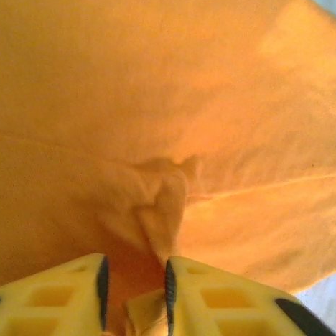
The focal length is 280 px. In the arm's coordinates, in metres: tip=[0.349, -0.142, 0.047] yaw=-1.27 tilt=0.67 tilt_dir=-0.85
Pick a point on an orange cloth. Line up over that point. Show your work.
Orange cloth: at (161, 199)
Spot straight below the gripper: (107, 246)
Error right in the image ≈ 0.026 m
Error up in the image ≈ 0.014 m
Image right, in the arm's axes = (cos(yaw), sin(yaw)) = (cos(-1.27), sin(-1.27)) = (0.296, -0.955)
Image up, in the arm's axes = (-sin(yaw), cos(yaw)) = (0.955, 0.296)
Move = error right × image right + error up × image up = 0.026 × (0.296, -0.955) + 0.014 × (0.955, 0.296) = (0.021, -0.021) m
Target = tip + move = (0.349, -0.142) + (0.021, -0.021) = (0.370, -0.163) m
Distance to move = √(0.021² + (-0.021)²) = 0.030 m
Lined up before moving (within 0.02 m)? 0.030 ≥ 0.02, so no
